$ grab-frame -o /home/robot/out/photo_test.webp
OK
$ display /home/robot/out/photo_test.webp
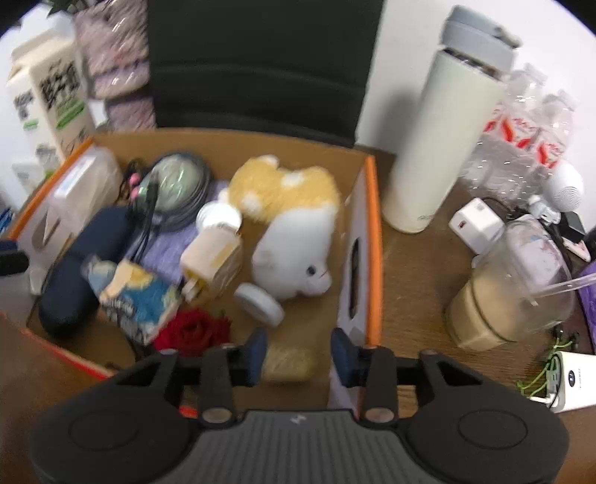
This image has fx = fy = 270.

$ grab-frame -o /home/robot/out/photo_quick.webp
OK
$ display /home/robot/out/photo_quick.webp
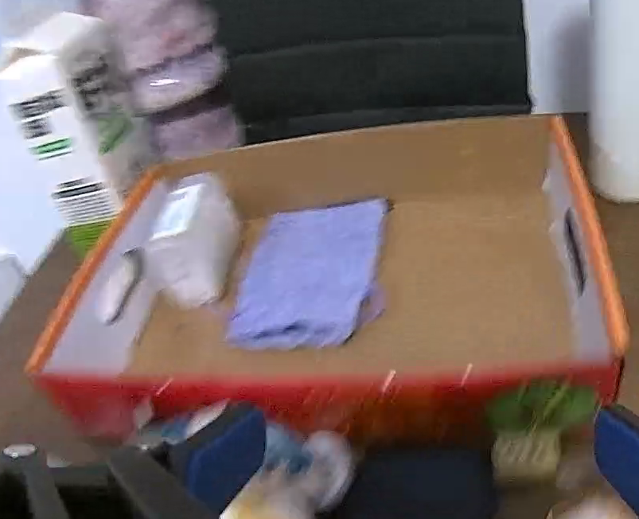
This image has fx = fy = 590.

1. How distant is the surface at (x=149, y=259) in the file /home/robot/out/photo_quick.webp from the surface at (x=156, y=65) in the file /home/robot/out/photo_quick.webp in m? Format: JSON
{"answer_m": 0.186}
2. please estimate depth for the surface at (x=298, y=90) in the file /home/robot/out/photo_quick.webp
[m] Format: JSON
{"answer_m": 0.486}
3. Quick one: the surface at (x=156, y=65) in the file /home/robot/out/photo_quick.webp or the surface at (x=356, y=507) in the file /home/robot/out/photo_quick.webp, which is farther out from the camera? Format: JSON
{"answer": "surface at (x=156, y=65) in the file /home/robot/out/photo_quick.webp"}
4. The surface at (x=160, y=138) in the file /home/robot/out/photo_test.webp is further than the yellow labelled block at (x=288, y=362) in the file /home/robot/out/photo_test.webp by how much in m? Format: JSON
{"answer_m": 0.054}
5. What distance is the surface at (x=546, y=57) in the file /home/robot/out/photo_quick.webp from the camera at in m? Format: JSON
{"answer_m": 0.516}
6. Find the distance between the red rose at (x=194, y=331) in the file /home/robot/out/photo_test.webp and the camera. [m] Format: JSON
{"answer_m": 0.174}
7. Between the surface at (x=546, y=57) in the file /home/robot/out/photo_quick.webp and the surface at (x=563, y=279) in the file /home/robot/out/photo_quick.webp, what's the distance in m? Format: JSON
{"answer_m": 0.266}
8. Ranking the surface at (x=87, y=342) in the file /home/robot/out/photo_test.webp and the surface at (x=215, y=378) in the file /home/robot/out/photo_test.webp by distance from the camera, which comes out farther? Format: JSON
{"answer": "surface at (x=87, y=342) in the file /home/robot/out/photo_test.webp"}
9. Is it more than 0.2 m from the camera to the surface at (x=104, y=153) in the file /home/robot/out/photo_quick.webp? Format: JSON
{"answer": true}
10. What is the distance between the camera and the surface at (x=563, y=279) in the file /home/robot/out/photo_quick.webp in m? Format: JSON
{"answer_m": 0.361}
